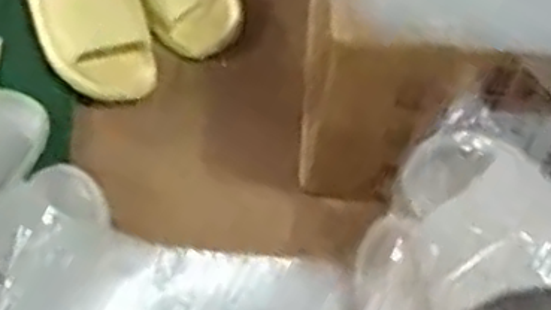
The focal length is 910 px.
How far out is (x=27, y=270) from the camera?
712 millimetres

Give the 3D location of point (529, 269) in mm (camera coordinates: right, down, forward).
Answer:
(163, 74, 601)

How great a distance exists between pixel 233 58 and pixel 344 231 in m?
0.215

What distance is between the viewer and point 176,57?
2.988ft

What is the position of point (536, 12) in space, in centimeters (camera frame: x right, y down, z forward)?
(21.1, -11.6, 75.5)

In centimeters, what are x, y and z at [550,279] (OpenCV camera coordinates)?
(17.4, 7.9, 59.4)

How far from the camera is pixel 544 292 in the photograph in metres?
0.596

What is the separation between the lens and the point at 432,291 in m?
0.648

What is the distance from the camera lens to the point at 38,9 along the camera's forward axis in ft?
2.885

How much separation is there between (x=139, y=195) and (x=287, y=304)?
0.608 feet

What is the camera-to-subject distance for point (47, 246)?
2.389ft

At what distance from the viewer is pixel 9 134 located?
0.817 m

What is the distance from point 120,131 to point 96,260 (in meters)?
0.175

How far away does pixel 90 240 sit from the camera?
2.474 ft

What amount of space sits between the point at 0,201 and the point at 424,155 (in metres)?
0.360

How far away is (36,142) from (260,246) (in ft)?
0.755

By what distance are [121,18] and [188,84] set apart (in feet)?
0.307

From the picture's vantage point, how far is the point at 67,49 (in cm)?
87.1
